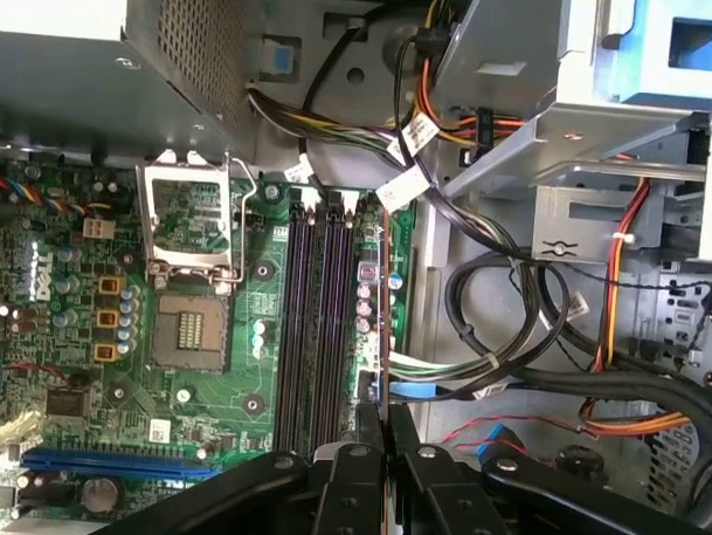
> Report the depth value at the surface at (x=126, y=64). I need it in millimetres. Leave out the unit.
126
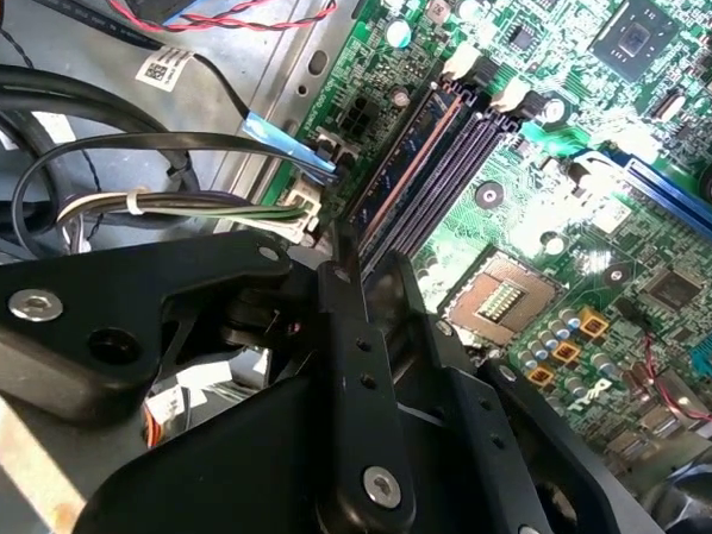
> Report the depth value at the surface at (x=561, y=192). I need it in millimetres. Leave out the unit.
197
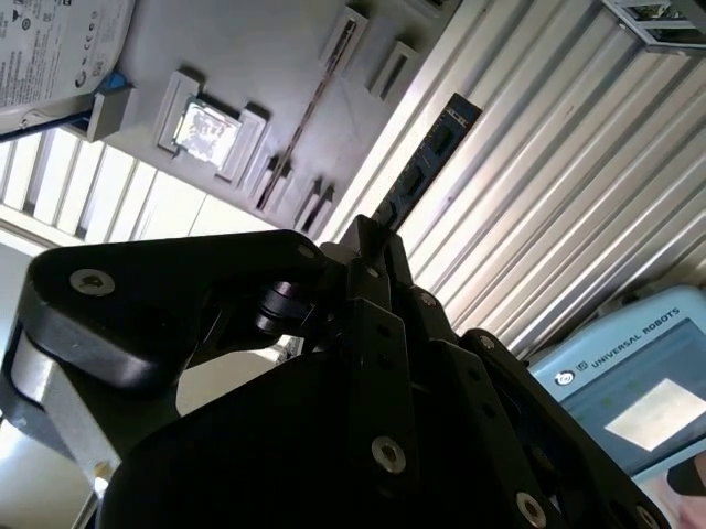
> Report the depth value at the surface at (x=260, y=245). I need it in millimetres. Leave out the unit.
104
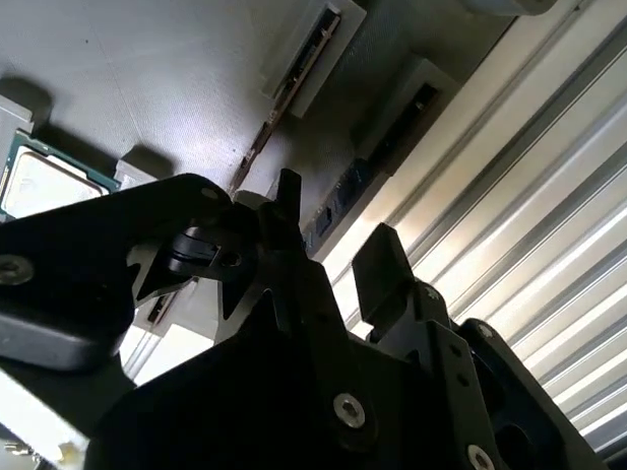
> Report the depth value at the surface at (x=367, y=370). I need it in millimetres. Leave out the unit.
81
